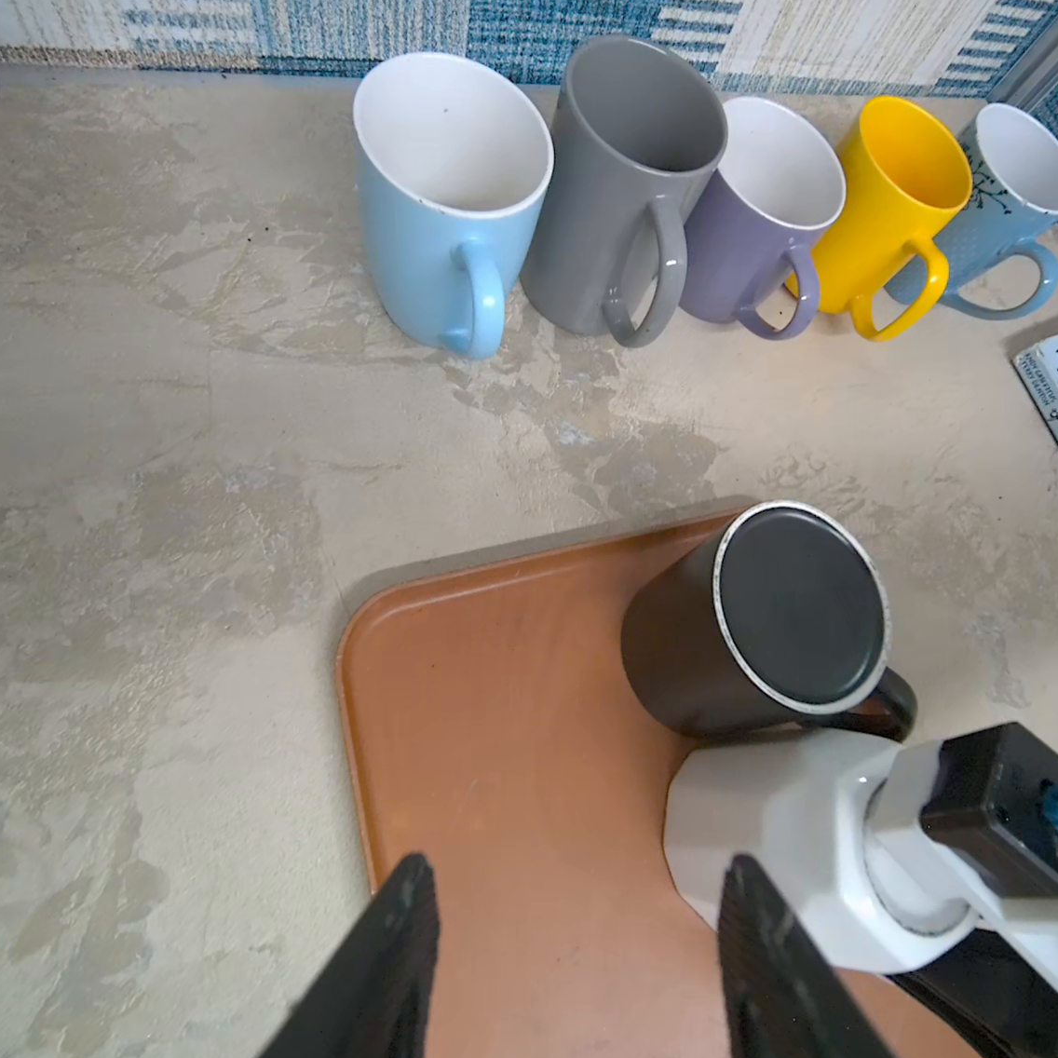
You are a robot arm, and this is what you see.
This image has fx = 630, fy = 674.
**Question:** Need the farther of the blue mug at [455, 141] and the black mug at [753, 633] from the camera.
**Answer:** The blue mug.

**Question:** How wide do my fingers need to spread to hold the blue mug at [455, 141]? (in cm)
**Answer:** 7.2 centimeters.

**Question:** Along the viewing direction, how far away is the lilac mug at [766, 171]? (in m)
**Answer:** 0.382 meters.

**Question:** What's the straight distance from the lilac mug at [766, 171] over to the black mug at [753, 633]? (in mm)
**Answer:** 288 millimeters.

